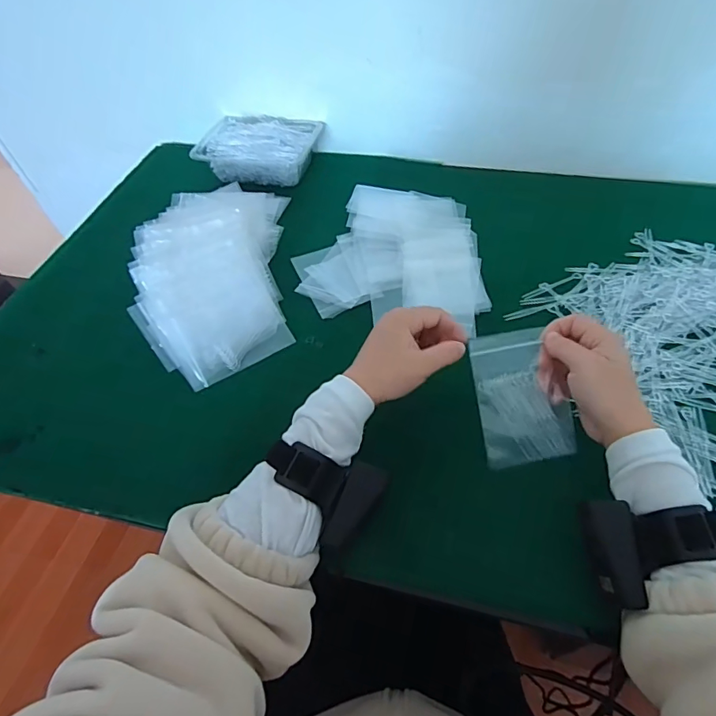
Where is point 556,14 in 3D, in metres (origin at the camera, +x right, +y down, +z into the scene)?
(0.285, -0.492, 0.646)

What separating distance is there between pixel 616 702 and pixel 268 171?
70.1 cm

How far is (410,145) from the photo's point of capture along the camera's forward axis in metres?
0.766

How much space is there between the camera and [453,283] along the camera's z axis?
1.802 ft

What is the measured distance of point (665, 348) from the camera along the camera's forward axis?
1.525 ft

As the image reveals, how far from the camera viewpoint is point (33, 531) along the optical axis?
1220 millimetres

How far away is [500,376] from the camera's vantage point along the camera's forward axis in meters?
0.406

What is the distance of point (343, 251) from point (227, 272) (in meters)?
0.155

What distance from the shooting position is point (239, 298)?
1.746 ft

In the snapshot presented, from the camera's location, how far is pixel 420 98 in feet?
2.503

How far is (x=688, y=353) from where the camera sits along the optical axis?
459 mm

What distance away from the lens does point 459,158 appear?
75.4 centimetres

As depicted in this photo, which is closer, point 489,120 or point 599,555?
point 599,555

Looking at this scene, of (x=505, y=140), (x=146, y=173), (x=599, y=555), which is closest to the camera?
(x=599, y=555)

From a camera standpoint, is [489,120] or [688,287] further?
[489,120]

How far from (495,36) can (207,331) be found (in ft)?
2.030

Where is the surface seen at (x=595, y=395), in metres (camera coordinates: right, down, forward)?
(0.192, 0.029, 0.364)

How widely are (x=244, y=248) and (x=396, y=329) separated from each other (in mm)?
256

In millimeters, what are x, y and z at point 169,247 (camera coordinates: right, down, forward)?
(-217, -130, 550)

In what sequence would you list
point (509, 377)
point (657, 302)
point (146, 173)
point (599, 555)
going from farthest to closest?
point (146, 173) > point (657, 302) > point (509, 377) > point (599, 555)

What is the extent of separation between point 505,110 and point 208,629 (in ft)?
2.511

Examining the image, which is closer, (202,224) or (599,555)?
(599,555)

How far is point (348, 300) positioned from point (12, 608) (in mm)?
1186
